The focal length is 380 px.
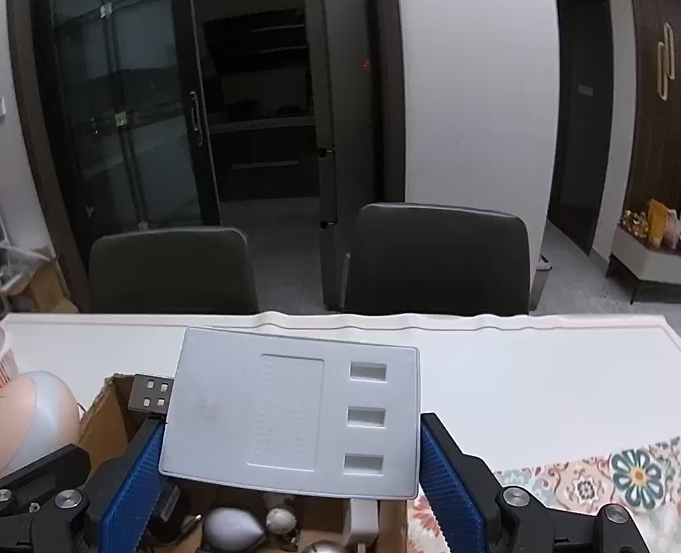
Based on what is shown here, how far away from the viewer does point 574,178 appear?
2.731 m

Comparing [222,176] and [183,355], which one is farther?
[222,176]

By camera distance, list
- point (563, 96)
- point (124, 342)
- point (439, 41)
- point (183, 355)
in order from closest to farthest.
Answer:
point (183, 355), point (124, 342), point (439, 41), point (563, 96)

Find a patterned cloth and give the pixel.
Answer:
(656, 489)

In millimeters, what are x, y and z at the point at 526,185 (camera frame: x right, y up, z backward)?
(716, 361, -1321)

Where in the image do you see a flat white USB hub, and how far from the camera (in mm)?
[293, 420], 102 mm

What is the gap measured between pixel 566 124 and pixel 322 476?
11.823 ft

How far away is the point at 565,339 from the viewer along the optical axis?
548mm

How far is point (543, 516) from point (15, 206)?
2.058 m

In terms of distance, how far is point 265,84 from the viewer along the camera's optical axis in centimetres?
294.8

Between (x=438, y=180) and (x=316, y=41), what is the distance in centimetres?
71.4

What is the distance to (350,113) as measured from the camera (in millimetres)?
1429

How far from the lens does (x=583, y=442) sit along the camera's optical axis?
1.222ft

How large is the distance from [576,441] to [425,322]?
0.296 meters

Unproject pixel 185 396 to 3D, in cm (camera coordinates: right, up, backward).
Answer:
(-4.5, -3.5, -10.1)

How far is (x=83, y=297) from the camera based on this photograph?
5.354 ft

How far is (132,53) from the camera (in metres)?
1.167

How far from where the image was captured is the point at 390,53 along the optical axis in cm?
111.4

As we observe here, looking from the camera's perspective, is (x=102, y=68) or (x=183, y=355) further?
(x=102, y=68)
